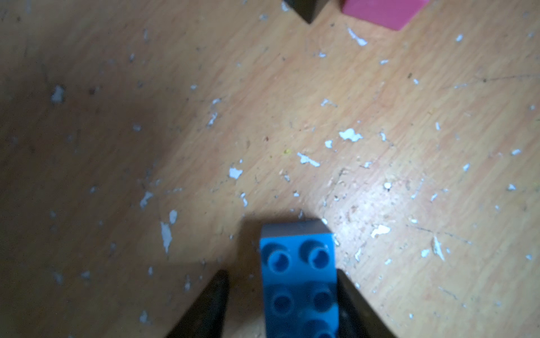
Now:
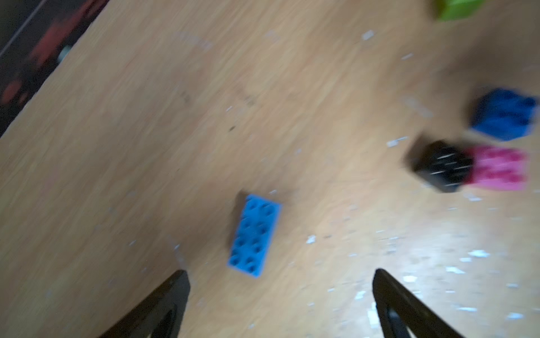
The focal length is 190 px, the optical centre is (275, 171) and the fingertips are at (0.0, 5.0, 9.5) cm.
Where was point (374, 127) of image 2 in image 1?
out of view
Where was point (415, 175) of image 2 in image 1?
out of view
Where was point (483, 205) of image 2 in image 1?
[373, 55]
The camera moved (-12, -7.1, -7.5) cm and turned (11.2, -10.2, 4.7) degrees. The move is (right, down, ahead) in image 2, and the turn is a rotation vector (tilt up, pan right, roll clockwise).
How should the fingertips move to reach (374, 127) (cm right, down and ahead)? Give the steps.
In image 1: out of view, so can't triangulate
Estimated depth: about 18.5 cm
Right of the camera: about 9.6 cm
Down from the camera: about -4.0 cm
Offset = (right, down, depth) - fingertips = (9.6, -4.0, 18.5) - (0.0, 5.0, 9.5) = (9.6, -9.0, 9.0) cm
Between the fingers? no
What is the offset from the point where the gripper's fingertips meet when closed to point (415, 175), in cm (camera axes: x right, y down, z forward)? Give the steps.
In image 1: out of view, so can't triangulate
Estimated depth: about 17.6 cm
Right of the camera = (x - centre x) * depth / focal length = (415 - 275) * 17.6 / 190 = 13.0 cm
Down from the camera = (y - centre y) * depth / focal length = (175 - 171) * 17.6 / 190 = 0.4 cm
Offset = (right, down, depth) - fingertips = (13.0, 0.4, 17.6) - (0.0, 5.0, 9.5) = (13.0, -4.6, 8.1) cm
Between the fingers? no
